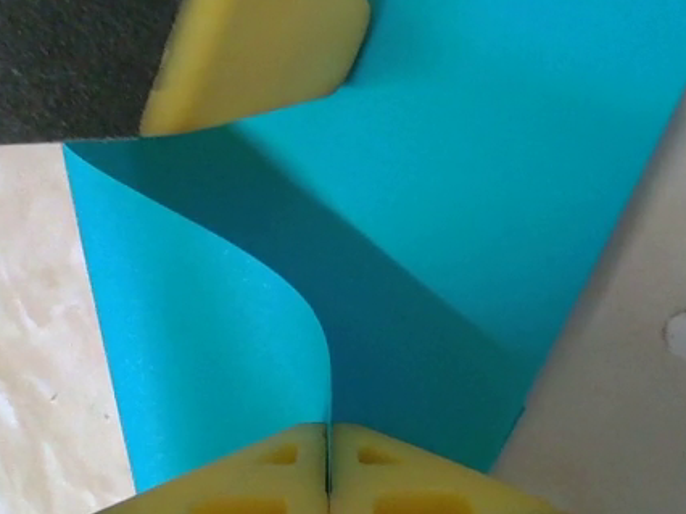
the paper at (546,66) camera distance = 85mm.
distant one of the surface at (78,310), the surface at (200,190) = The surface at (78,310).
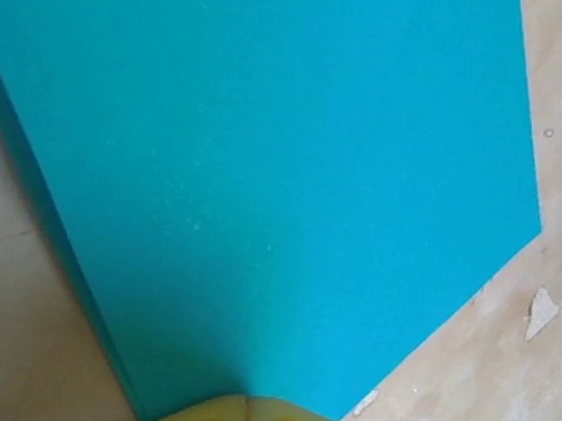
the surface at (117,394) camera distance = 80mm.
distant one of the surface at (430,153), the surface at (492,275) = The surface at (492,275).
